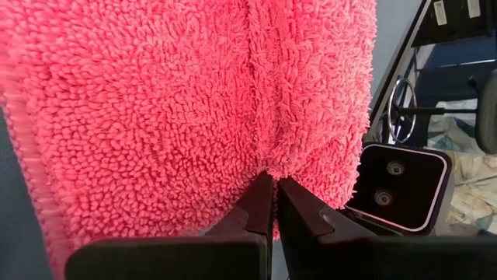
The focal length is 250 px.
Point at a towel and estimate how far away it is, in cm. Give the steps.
Pixel: (172, 96)
Opposite edges: (12, 139), (360, 139)
Apparent span = 360 − 12 = 348 px
True span ≈ 12.1 cm
Depth = focal length × true span / apparent span = 250 × 12.1 / 348 = 8.7 cm
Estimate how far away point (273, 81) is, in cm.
9.7
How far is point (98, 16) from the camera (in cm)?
6.8
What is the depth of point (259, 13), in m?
0.09
